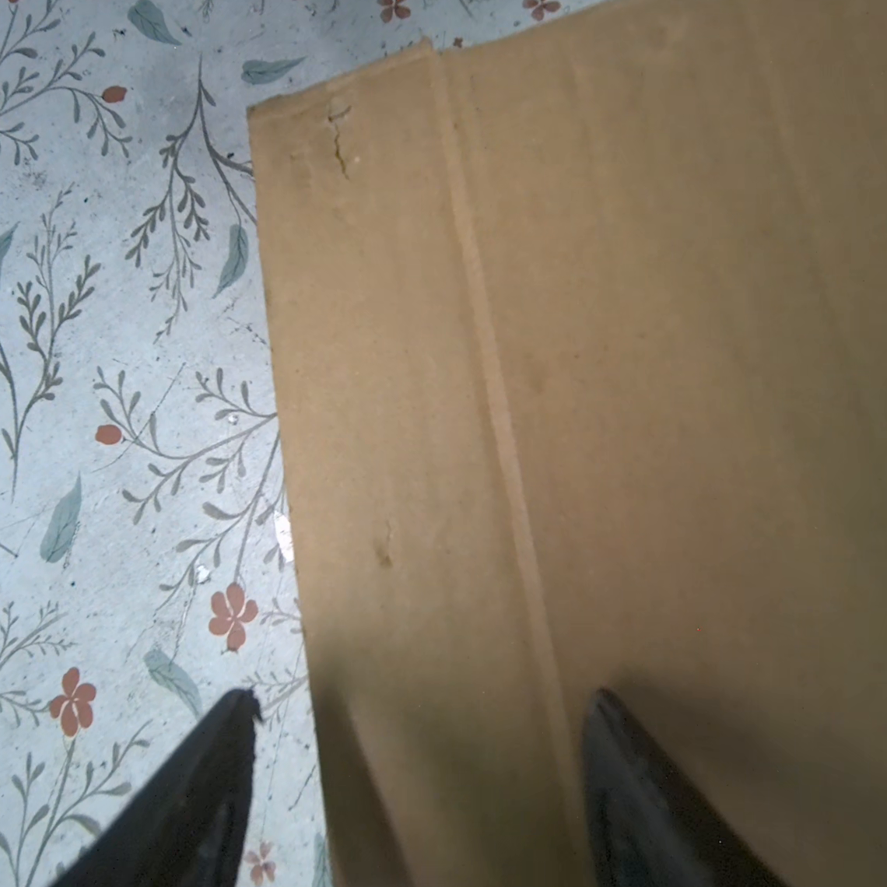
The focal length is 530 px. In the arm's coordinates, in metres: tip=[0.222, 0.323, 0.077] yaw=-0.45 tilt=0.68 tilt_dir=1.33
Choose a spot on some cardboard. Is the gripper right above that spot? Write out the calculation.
Cardboard: pixel (728, 287)
Going straight down, the gripper lands at: (421, 699)
Gap right in the picture: about 0.065 m
Gap up in the picture: about 0.077 m
Picture right, in the arm's axes = (cos(yaw), sin(yaw)) = (cos(-0.45), sin(-0.45)) = (0.900, -0.435)
Picture up, in the arm's axes = (-sin(yaw), cos(yaw)) = (0.435, 0.900)
Move = gap right * picture right + gap up * picture up = 0.065 * (0.900, -0.435) + 0.077 * (0.435, 0.900) = (0.092, 0.041) m
Goal = tip + move = (0.222, 0.323) + (0.092, 0.041) = (0.314, 0.364) m
Distance to move = sqrt(0.092^2 + 0.041^2) = 0.101 m
Lined up (within 0.02 m)? 0.101 >= 0.02, so no
